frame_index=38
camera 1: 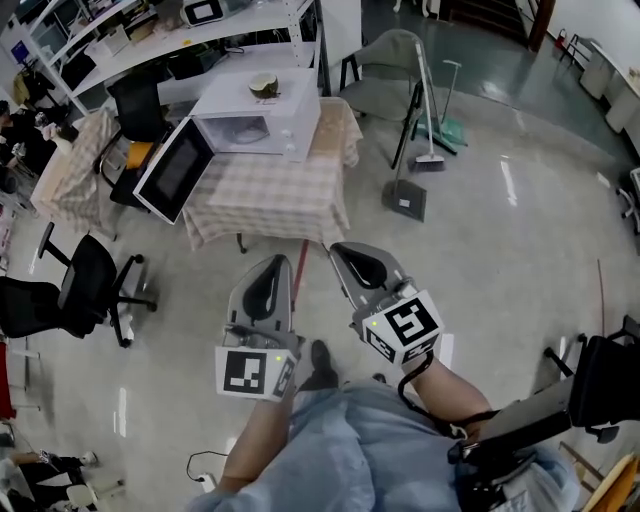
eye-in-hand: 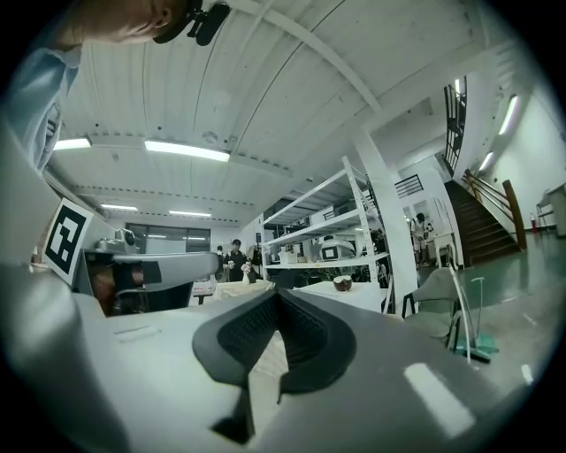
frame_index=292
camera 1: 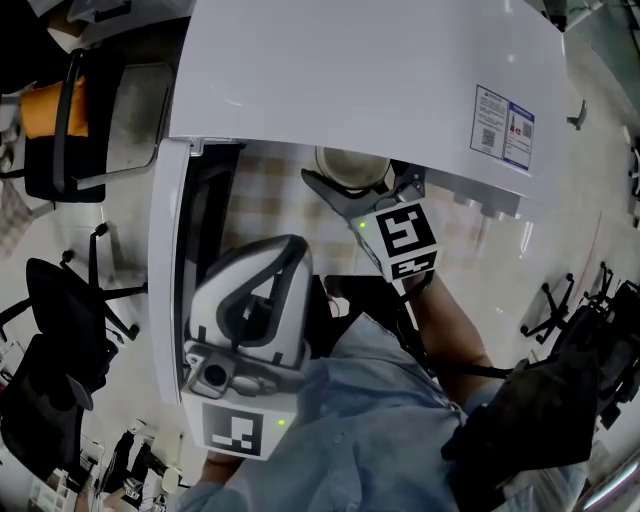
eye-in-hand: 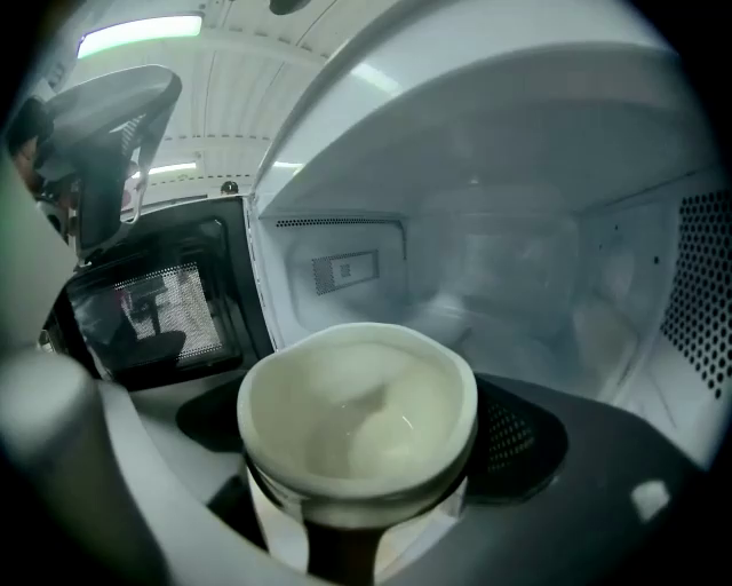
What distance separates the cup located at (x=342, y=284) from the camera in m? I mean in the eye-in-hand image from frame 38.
approximately 0.59 m
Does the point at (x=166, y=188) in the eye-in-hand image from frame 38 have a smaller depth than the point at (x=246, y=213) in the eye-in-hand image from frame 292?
nope
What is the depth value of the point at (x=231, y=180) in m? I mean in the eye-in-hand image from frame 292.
approximately 3.19 m
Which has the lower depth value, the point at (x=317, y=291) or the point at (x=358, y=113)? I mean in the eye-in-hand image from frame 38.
the point at (x=317, y=291)
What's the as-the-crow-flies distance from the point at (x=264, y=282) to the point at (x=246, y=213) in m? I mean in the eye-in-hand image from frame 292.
approximately 0.08 m
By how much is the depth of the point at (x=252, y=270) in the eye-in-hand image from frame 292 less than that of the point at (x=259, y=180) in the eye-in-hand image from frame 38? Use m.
2.70 m
